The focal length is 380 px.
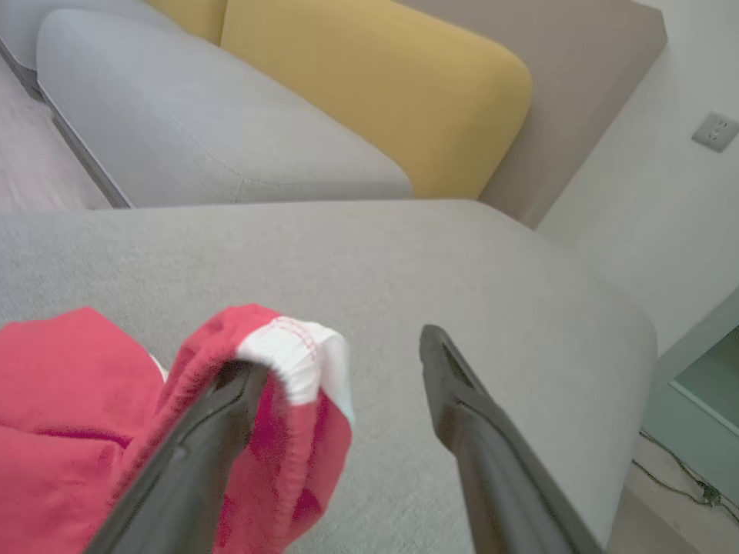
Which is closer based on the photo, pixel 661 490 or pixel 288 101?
pixel 288 101

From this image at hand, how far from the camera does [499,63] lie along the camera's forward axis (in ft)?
3.083

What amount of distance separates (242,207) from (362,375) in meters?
0.270

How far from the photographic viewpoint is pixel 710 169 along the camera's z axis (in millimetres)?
1006

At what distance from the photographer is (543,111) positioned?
3.582 ft

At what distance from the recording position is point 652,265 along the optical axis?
1.119 meters

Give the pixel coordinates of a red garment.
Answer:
(40,432)

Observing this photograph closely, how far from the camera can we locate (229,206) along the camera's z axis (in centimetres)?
44.8

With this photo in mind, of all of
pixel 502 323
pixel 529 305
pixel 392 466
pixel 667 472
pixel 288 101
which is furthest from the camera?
pixel 667 472

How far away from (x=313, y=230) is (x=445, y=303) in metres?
0.184

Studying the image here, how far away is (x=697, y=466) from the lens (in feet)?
4.242

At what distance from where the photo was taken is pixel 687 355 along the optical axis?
3.748 ft

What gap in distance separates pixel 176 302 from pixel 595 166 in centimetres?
122.3

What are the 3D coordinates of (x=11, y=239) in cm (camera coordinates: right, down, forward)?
(-28.9, -3.0, 28.3)

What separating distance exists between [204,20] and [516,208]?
142.1cm

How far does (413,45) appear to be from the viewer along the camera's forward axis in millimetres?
1002

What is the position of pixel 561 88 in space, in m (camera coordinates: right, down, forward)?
(0.513, -0.504, 1.060)

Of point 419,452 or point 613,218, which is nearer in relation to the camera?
point 419,452
